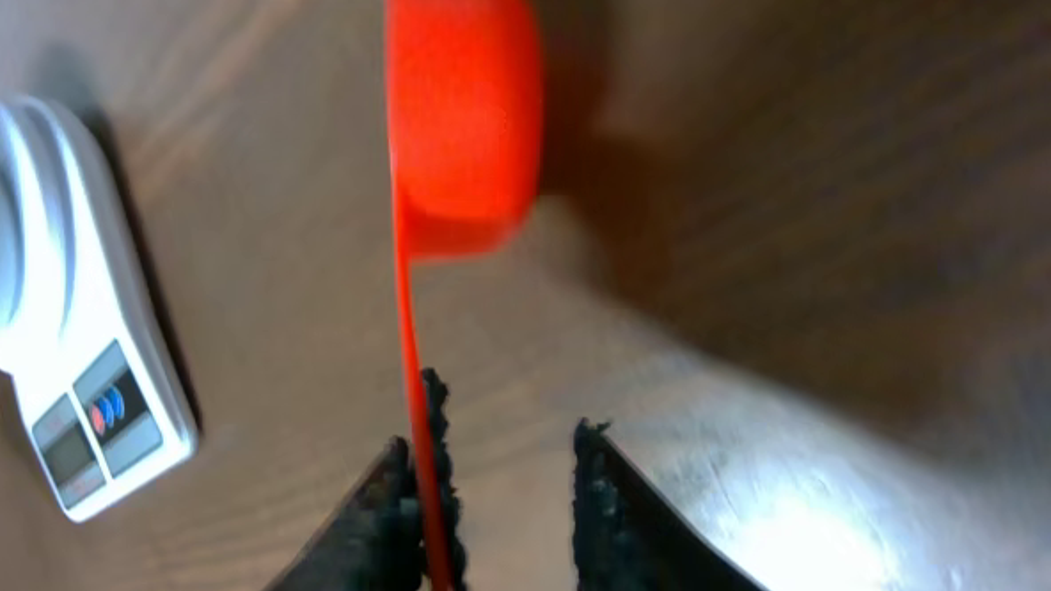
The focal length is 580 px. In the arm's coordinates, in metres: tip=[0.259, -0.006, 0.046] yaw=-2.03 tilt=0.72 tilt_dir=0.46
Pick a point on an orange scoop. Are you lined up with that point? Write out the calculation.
Orange scoop: pixel (466, 54)
Going straight down, the gripper lands at: (617, 420)
Gap right in the picture ≈ -0.009 m
Gap up in the picture ≈ 0.077 m
Picture right, in the arm's axes = (cos(yaw), sin(yaw)) = (cos(-2.03), sin(-2.03)) = (-0.443, -0.896)
Picture up, in the arm's axes = (-sin(yaw), cos(yaw)) = (0.896, -0.443)
Move = gap right × picture right + gap up × picture up = -0.009 × (-0.443, -0.896) + 0.077 × (0.896, -0.443) = (0.073, -0.026) m
New position = tip + move = (0.259, -0.006) + (0.073, -0.026) = (0.332, -0.032) m
Distance to move = √(0.073² + (-0.026)²) = 0.077 m
Lined up (within 0.02 m)? 0.077 ≥ 0.02, so no
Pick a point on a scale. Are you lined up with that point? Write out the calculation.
Scale: pixel (79, 348)
Going straight down, the gripper lands at: (617, 420)
Gap right in the picture ≈ -0.266 m
Gap up in the picture ≈ -0.001 m
Picture right, in the arm's axes = (cos(yaw), sin(yaw)) = (cos(-2.03), sin(-2.03)) = (-0.443, -0.896)
Picture up, in the arm's axes = (-sin(yaw), cos(yaw)) = (0.896, -0.443)
Move = gap right × picture right + gap up × picture up = -0.266 × (-0.443, -0.896) + (-0.001) × (0.896, -0.443) = (0.117, 0.239) m
New position = tip + move = (0.259, -0.006) + (0.117, 0.239) = (0.376, 0.233) m
Distance to move = √(0.117² + 0.239²) = 0.266 m
Lined up (within 0.02 m)? 0.266 ≥ 0.02, so no
